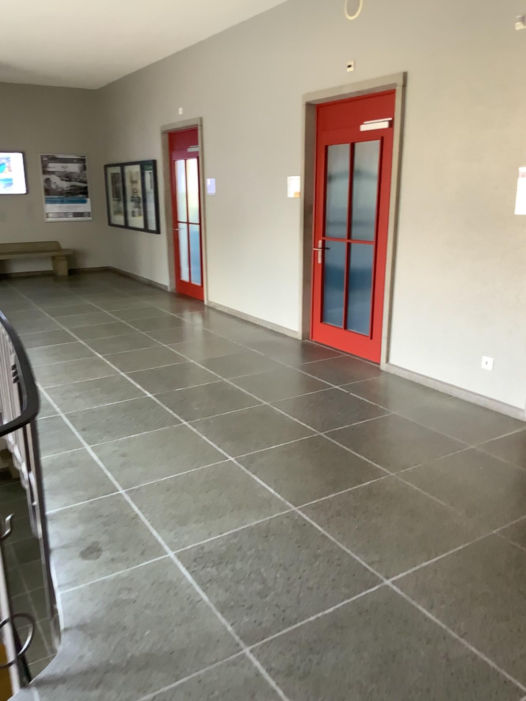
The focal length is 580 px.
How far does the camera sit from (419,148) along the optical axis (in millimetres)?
4555

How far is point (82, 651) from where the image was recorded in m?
2.07

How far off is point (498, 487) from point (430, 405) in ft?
4.15

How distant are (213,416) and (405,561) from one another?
1973mm

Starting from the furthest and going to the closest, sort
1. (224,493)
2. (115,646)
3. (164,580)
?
1. (224,493)
2. (164,580)
3. (115,646)

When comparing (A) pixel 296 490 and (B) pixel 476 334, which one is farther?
(B) pixel 476 334

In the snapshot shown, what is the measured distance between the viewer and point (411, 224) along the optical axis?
15.6 feet

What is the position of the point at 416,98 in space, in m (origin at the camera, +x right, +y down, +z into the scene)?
(1.20, -1.89, 4.49)

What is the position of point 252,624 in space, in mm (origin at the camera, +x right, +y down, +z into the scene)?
(-38, 1073, 2211)

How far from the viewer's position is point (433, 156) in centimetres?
446

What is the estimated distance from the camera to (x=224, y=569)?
2535mm

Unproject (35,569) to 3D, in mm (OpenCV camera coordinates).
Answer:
(-794, 796, 2037)

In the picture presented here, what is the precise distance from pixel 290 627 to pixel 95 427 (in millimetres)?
2265

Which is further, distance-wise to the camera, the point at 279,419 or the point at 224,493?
the point at 279,419

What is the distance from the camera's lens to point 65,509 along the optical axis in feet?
9.80

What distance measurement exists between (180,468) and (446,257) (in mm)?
2593

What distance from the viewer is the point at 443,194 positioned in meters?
4.42

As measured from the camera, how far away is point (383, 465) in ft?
11.3

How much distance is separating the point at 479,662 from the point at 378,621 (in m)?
0.37

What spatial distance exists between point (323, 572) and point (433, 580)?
459 millimetres

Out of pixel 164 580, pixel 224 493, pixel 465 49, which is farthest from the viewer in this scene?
pixel 465 49

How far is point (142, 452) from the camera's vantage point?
3656 millimetres
